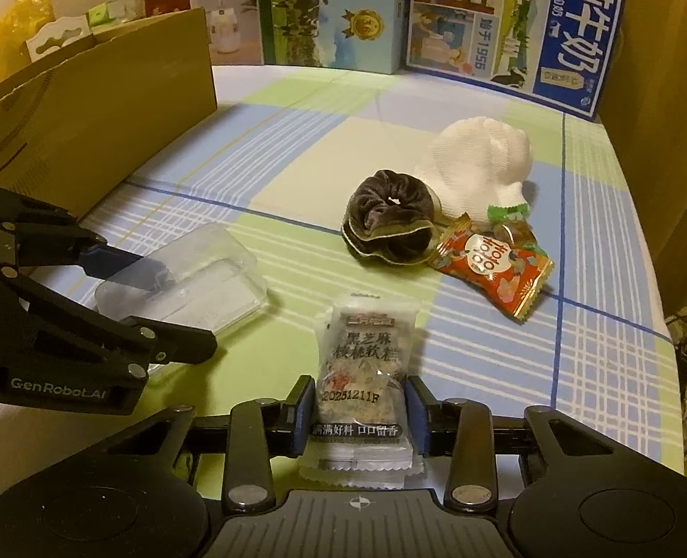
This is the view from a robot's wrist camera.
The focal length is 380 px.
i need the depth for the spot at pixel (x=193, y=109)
36.7 centimeters.
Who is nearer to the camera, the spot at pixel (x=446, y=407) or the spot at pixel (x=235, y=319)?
The spot at pixel (x=446, y=407).
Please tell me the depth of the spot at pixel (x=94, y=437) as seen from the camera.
14.8 centimeters.
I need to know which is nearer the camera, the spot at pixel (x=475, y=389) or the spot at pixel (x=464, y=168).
The spot at pixel (x=475, y=389).
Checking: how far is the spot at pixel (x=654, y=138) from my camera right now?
44.3 centimeters.
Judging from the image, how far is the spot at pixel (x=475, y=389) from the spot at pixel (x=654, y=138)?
60.2 centimeters.
